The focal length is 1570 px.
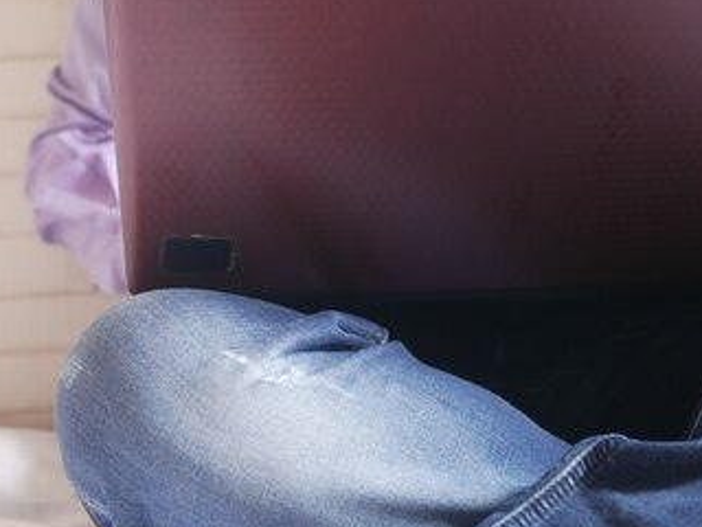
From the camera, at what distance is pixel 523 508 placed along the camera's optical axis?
878mm

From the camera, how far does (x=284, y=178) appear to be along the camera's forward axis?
2.86 ft

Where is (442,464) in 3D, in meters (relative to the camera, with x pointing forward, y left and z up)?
(0.91, -0.05, -0.11)

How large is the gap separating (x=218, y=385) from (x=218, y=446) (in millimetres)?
36

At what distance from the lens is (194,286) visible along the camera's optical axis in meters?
0.97

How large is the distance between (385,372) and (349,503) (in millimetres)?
92

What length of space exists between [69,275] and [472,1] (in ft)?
3.02

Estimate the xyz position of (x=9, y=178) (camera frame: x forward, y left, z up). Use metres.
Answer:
(1.59, 0.35, 0.09)

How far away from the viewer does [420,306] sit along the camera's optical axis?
109 centimetres

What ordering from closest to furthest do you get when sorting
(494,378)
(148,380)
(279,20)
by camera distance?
(279,20) → (148,380) → (494,378)

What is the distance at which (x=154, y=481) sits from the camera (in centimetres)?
93

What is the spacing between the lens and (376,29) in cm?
80

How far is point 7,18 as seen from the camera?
1.55 meters

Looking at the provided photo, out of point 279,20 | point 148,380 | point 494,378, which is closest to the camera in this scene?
point 279,20

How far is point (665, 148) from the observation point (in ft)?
2.92

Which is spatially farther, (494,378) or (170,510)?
(494,378)

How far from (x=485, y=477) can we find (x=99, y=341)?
249 millimetres

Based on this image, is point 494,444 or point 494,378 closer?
point 494,444

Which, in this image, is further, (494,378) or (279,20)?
(494,378)

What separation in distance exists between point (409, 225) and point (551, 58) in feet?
0.45

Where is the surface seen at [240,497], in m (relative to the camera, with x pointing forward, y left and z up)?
(0.91, 0.06, -0.13)

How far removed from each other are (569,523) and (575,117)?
0.72 feet

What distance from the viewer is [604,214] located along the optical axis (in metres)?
0.92
